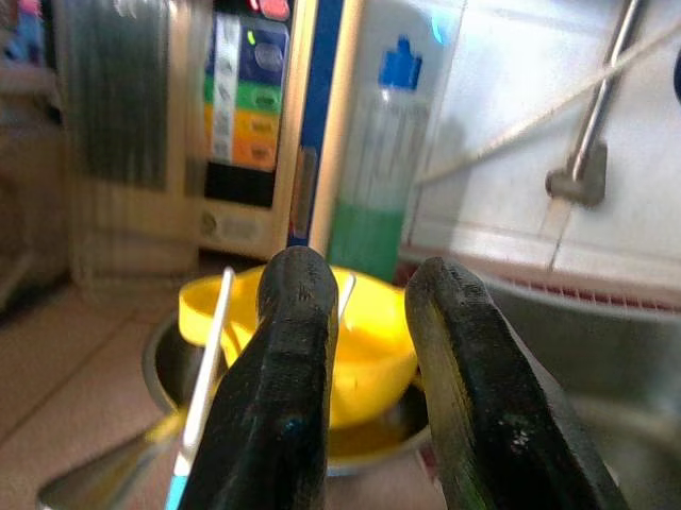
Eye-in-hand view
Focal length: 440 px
Give an estimate of the distance between the point at (216, 97) and the point at (542, 270). Measure in centimeters. approximately 44.2 centimeters
Distance of the point at (216, 97) from the lens in centimeters? approximately 31.9 centimeters
What's the distance to the point at (295, 157) from the camera position in centimeters? approximately 33.4 centimeters
